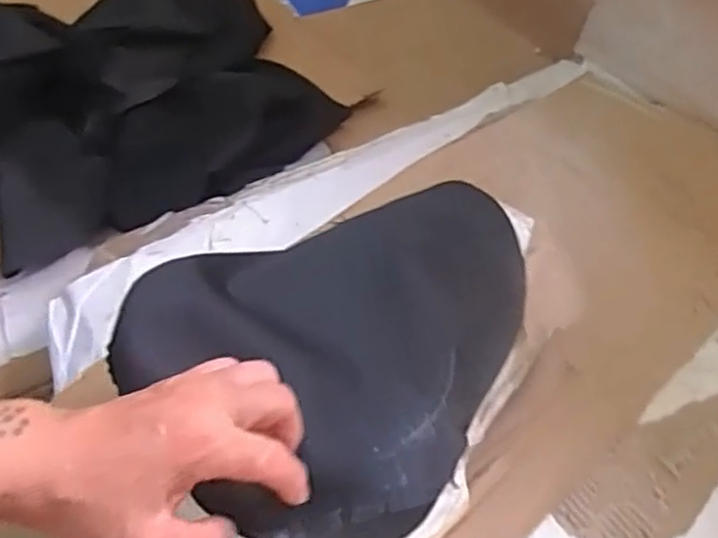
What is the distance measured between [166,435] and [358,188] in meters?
0.50

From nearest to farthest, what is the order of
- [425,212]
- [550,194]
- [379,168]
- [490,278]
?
[490,278], [425,212], [550,194], [379,168]

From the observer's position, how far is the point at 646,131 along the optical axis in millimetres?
817

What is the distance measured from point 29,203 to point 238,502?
0.62 meters

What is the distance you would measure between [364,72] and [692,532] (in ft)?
2.53

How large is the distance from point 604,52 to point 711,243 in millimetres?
356

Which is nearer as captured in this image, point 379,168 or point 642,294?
point 642,294

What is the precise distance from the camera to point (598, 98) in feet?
2.88

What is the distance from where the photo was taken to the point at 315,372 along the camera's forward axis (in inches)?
19.17

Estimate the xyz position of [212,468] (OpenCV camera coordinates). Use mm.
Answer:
(-68, 95, 376)

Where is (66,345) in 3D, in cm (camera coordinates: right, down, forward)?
(-27.0, 6.8, 74.0)

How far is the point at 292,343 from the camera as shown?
502 millimetres

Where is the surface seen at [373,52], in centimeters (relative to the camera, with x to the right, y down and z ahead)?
(2.6, -34.1, 109.6)

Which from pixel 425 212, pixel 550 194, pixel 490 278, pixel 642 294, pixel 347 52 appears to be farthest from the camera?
pixel 347 52

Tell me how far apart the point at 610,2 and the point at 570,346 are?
0.53 meters

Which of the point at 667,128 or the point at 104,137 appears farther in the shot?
the point at 104,137

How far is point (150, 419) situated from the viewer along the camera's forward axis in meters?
0.38

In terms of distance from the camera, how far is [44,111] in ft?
3.11

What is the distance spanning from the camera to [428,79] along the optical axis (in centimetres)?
105.3

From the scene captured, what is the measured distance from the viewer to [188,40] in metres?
1.11

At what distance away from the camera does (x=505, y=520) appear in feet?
1.84

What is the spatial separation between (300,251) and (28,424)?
0.27 m

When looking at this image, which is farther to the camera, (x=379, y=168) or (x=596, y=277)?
(x=379, y=168)
